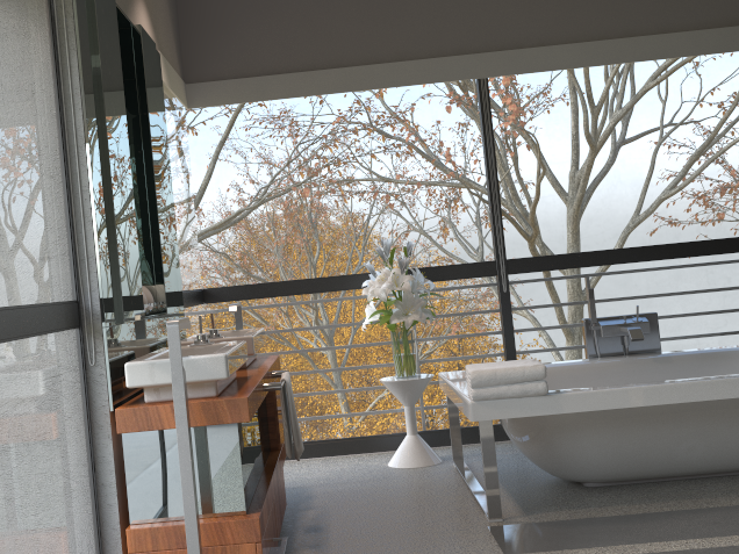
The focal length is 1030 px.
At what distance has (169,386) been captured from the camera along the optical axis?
3486mm

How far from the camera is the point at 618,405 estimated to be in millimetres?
4370

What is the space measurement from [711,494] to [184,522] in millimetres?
2351

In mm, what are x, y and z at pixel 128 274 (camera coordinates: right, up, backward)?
(-907, 8, -3822)

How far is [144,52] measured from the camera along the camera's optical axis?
4651 millimetres

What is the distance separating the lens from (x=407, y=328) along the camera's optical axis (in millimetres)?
5611

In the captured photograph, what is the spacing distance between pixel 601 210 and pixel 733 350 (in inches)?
97.5

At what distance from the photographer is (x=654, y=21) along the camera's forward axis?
20.6 ft

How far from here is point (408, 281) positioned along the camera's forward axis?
5.63 metres

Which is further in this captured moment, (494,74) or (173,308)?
(494,74)

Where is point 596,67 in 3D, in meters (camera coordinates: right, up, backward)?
(1.77, 1.64, -8.17)

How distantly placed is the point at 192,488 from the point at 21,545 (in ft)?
4.97

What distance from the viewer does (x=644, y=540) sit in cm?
391

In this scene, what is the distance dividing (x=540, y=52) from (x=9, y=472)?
3.85 metres

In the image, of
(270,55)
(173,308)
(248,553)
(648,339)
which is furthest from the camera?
(270,55)

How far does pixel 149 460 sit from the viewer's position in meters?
3.47

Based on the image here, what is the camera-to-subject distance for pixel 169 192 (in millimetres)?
4989

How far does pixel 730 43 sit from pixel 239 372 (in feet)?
12.2

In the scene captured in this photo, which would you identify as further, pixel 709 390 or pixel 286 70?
pixel 286 70

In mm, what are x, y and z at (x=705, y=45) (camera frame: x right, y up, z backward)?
(1995, 1379, -6275)

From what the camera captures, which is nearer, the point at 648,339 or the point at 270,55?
the point at 648,339

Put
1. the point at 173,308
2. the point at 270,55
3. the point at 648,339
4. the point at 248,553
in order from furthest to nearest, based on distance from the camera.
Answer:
the point at 270,55 → the point at 648,339 → the point at 173,308 → the point at 248,553

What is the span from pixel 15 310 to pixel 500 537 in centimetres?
221
